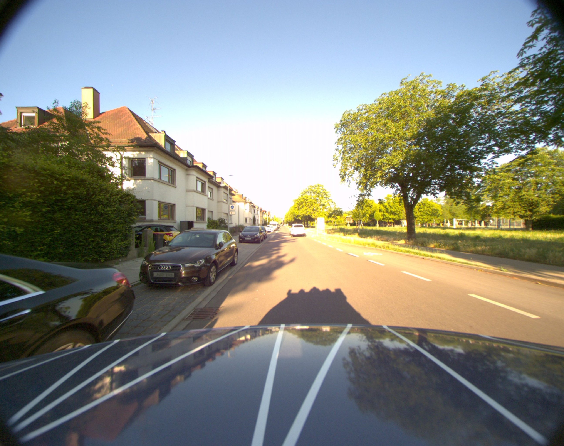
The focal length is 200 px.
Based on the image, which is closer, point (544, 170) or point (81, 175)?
point (81, 175)

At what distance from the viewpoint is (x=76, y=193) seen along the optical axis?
559 cm

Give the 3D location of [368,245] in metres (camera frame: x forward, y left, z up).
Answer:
(12.50, -5.36, -1.30)

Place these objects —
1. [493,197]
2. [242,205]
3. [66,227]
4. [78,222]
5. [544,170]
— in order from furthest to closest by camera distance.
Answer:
[242,205]
[493,197]
[544,170]
[78,222]
[66,227]

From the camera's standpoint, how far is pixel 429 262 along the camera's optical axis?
7.77 meters

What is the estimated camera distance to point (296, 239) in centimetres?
2196

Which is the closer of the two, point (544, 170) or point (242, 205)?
point (544, 170)

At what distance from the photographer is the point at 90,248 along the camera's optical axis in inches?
243

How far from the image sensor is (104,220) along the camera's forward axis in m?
6.35

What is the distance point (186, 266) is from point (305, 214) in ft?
171

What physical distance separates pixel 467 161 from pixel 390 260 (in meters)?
7.47

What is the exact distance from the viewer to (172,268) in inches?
176

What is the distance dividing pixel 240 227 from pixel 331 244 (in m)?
18.6

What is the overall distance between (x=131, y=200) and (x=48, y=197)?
307cm

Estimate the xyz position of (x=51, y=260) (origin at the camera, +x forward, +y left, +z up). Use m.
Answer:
(5.25, 6.15, -0.94)

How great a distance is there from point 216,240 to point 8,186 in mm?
4478

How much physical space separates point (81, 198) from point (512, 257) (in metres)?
14.5

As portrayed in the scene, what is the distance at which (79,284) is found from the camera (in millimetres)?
2206

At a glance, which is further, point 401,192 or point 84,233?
point 401,192

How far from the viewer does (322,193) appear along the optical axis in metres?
52.7

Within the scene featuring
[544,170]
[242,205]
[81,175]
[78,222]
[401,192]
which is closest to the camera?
[78,222]

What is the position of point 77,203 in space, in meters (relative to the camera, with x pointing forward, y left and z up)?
(5.73, 5.95, 0.61)

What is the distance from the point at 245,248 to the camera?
44.6 feet
